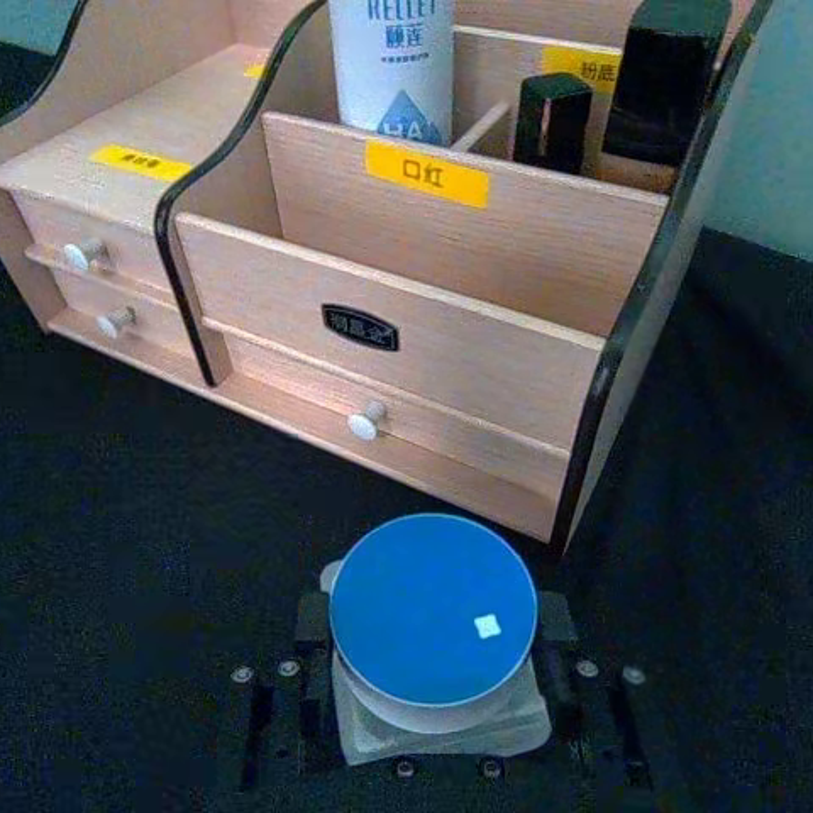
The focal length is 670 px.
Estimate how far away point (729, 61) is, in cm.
20.4
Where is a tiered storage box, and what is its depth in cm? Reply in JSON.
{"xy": [529, 265], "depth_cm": 24.5}
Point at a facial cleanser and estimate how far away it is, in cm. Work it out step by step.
Pixel: (392, 66)
Edge pixels: (334, 72), (453, 72)
Span in pixels = 453 − 334 = 119 px
Physical span ≈ 4.3 cm
Distance = focal length × physical span / span in pixels = 670 × 4.3 / 119 = 24.2 cm
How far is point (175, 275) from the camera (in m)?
0.252
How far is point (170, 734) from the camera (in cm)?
20.6
